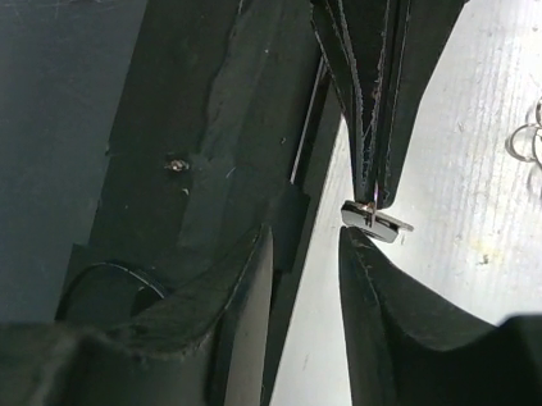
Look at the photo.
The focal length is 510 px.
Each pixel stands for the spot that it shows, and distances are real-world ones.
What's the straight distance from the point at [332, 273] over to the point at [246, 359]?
Roughly 22.6 centimeters.
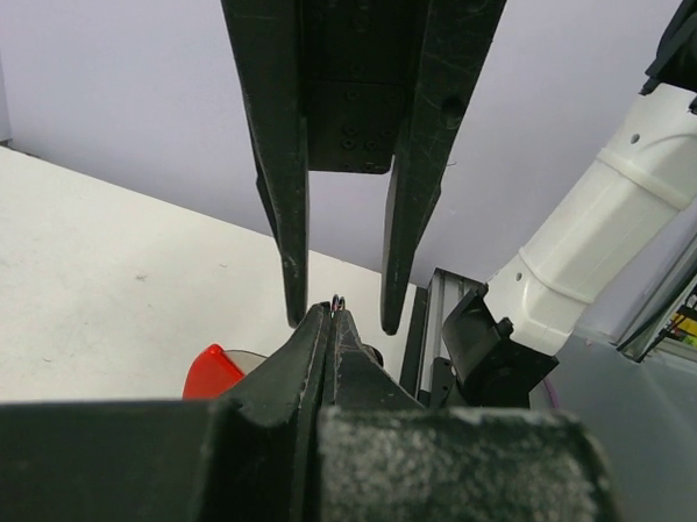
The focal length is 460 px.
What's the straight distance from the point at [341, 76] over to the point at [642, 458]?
Roughly 53.0 centimeters.
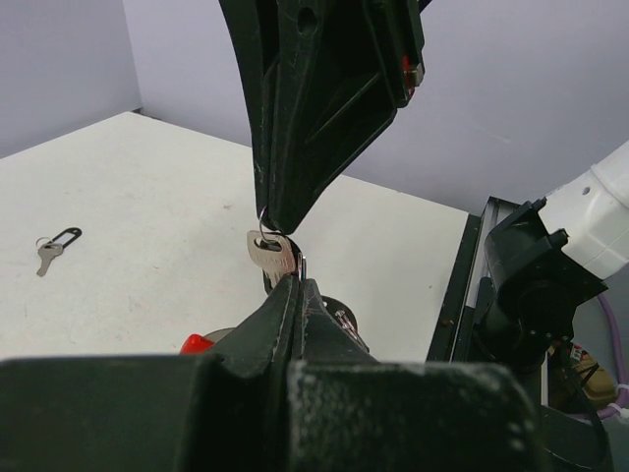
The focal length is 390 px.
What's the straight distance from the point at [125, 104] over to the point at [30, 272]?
Roughly 49.8 centimeters.
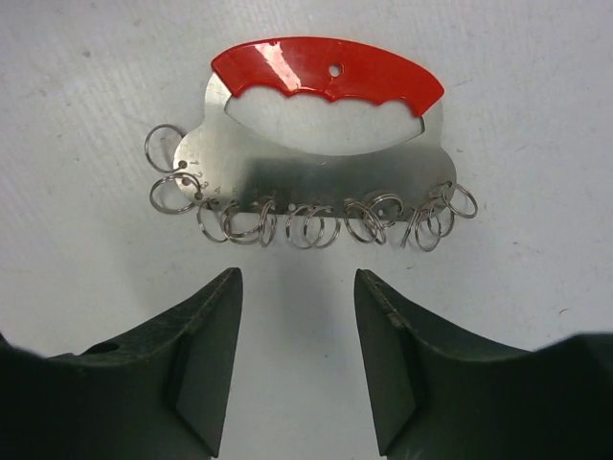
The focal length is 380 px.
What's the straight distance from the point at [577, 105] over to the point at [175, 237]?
Roughly 23.6 centimeters.
